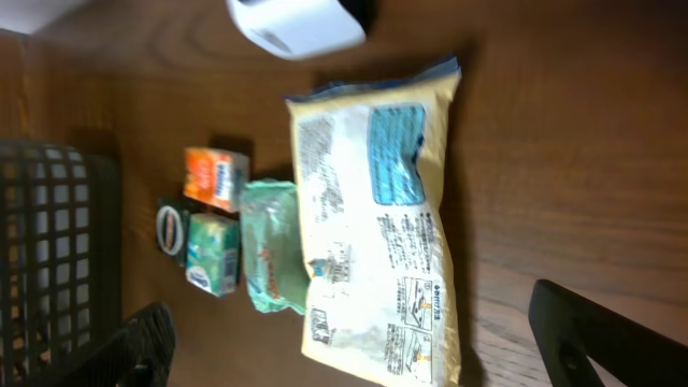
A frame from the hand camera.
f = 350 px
[request] the 3d offset from hand to the snack bag @ (369, 128) in hand frame
Use millimeters. Just the number. Positive means left and down and forward.
[reply] [-17, -17, 140]
